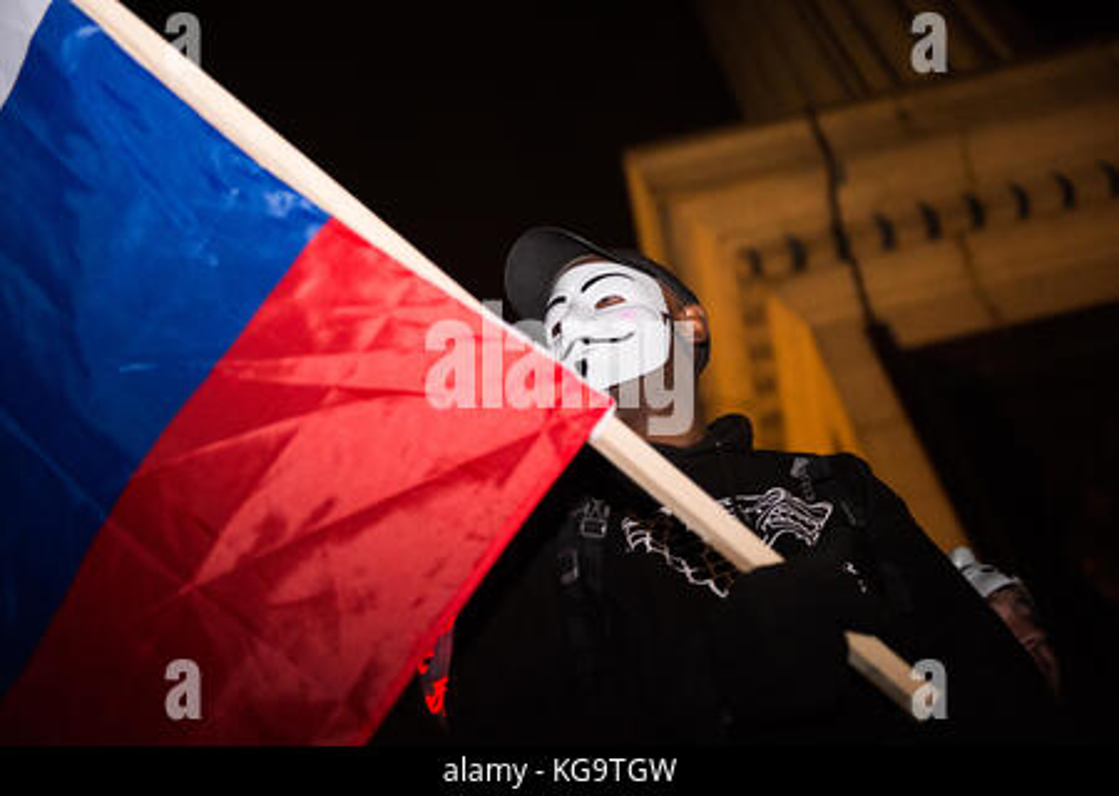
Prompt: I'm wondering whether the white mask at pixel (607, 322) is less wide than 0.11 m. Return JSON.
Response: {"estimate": false}

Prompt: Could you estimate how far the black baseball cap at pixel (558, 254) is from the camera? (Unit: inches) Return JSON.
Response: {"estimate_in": 50.7}

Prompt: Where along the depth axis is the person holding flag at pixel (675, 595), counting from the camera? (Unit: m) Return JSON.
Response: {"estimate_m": 0.944}

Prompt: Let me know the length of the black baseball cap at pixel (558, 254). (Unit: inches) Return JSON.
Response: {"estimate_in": 11.5}

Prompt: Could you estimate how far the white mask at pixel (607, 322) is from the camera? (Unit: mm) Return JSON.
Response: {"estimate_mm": 1082}

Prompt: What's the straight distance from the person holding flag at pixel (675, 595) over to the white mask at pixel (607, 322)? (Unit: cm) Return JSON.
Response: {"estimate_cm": 34.7}

